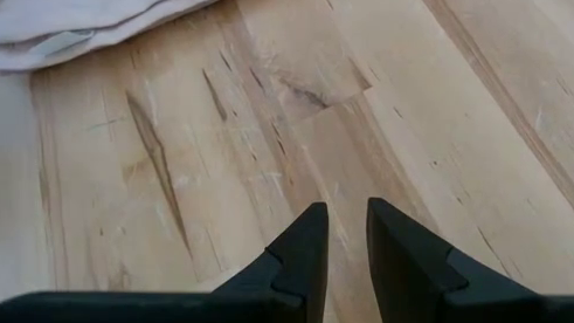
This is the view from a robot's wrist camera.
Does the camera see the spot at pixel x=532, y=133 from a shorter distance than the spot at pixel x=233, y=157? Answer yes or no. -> Yes
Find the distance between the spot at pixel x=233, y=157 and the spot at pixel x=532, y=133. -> 5.3 inches
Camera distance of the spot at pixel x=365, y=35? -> 7.4 inches
